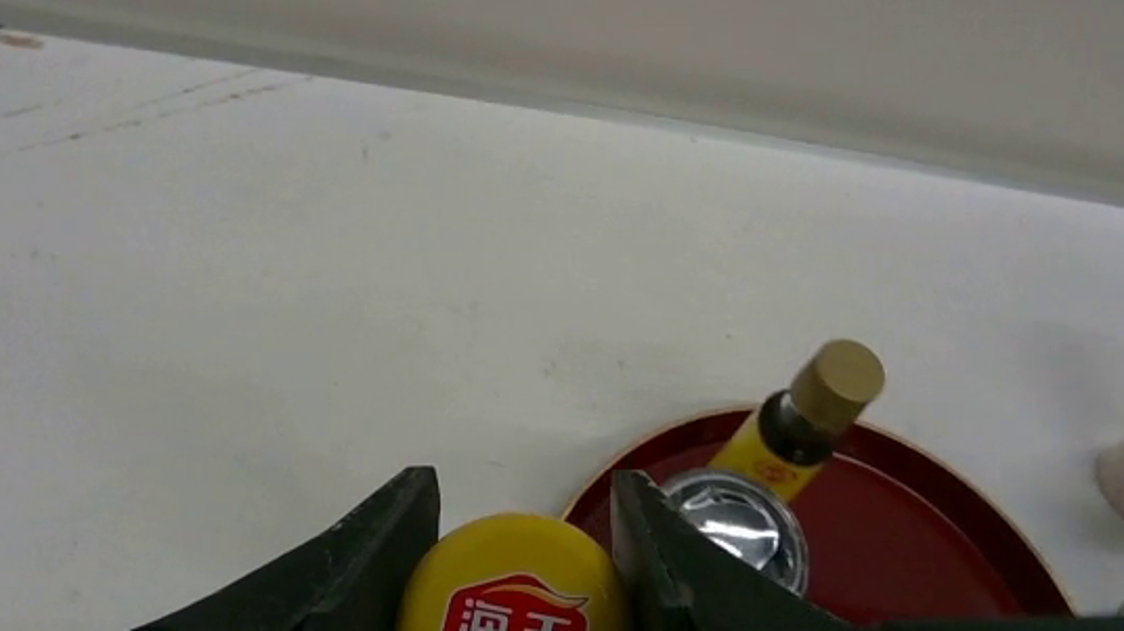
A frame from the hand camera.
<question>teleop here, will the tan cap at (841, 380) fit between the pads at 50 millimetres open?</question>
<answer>Yes.</answer>
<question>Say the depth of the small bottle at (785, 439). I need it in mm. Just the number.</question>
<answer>343</answer>
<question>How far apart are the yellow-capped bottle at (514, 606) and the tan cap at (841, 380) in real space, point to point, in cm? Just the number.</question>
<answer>23.6</answer>
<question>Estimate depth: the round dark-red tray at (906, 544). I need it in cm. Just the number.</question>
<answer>45.2</answer>
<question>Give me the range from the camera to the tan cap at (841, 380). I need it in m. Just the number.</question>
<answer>0.309</answer>
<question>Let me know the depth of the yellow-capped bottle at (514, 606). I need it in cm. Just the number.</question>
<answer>10.7</answer>
